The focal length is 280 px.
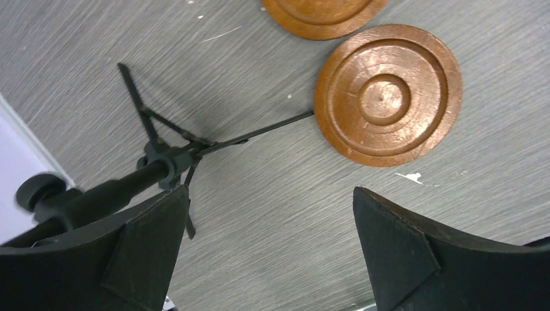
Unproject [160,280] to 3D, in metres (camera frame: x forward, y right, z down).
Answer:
(0.113, -0.046, 0.050)

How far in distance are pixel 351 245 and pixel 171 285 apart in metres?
0.23

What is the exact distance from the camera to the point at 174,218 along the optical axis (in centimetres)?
12.8

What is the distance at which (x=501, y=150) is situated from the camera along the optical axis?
0.22 m

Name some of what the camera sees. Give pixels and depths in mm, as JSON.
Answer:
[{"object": "mic stand", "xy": [168, 159], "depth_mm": 207}]

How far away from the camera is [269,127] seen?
0.785 ft

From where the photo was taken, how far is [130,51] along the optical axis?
0.867 feet

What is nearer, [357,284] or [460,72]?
[460,72]

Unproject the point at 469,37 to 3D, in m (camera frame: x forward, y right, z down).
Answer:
(0.202, 0.142, -0.088)

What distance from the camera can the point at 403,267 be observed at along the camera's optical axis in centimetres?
9.2

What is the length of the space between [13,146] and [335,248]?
394 mm

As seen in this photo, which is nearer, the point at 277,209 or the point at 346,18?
the point at 346,18

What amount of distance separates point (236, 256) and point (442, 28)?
28.4 cm

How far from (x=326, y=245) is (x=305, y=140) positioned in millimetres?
110

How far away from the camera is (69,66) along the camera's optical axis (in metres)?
0.28

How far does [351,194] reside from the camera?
0.848ft

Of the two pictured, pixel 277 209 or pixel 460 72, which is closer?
pixel 460 72

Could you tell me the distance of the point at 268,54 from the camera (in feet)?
0.78
